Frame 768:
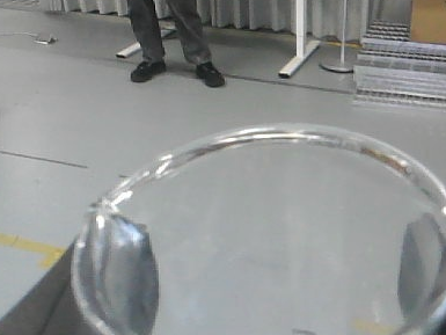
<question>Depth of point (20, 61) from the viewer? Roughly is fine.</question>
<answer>3.5 m</answer>
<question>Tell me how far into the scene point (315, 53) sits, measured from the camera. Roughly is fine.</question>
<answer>3.4 m</answer>
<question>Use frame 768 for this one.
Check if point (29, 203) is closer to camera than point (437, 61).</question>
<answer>Yes</answer>
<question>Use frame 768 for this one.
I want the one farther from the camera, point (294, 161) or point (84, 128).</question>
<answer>Point (84, 128)</answer>
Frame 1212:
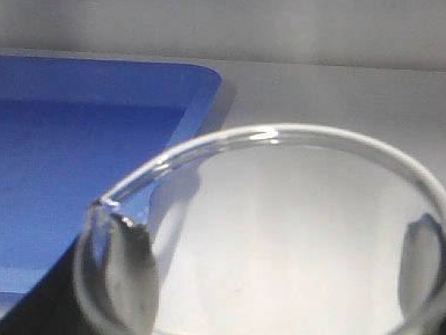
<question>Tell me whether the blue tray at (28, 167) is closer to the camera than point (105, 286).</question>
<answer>No</answer>
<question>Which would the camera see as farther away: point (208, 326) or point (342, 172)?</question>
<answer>Point (208, 326)</answer>
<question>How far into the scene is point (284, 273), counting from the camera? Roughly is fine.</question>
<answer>0.2 m</answer>
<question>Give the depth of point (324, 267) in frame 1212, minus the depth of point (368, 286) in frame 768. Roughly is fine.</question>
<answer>0.1 m</answer>
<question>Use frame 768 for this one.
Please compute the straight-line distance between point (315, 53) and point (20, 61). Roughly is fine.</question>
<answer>1.7 m</answer>
